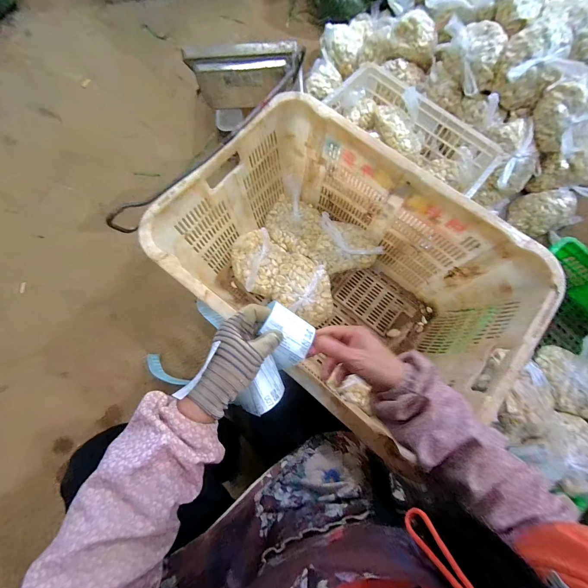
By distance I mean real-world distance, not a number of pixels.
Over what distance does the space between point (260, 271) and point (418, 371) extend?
53.1 centimetres

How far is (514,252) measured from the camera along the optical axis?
502 mm

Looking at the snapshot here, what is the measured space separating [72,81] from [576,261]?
72.34 inches

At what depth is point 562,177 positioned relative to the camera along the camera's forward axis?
30.73 inches

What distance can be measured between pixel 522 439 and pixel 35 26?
2168 mm

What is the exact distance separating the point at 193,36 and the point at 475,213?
49.04 inches

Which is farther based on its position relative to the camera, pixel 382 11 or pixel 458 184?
pixel 382 11

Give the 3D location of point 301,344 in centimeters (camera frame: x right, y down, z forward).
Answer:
(1.0, 6.8, 35.7)

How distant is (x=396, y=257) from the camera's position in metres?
0.779

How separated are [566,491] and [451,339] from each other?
0.384 m

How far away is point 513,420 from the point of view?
0.572 m

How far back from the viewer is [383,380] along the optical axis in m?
0.322

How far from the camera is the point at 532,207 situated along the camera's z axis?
793mm

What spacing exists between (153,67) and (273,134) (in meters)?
0.809

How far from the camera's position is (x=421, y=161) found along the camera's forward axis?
837 mm

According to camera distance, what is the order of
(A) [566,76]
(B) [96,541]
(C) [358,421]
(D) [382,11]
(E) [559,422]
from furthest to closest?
(D) [382,11]
(A) [566,76]
(E) [559,422]
(C) [358,421]
(B) [96,541]

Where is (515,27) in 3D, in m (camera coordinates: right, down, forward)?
(0.599, -0.721, 0.710)

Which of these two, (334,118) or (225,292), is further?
(225,292)

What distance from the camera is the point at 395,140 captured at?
2.431 ft

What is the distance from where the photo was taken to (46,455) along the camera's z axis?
711mm

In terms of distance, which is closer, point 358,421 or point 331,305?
point 358,421

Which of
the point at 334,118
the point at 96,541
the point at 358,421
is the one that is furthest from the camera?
the point at 334,118

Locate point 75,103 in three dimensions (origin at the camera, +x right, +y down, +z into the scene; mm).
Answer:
(-841, -735, 1013)
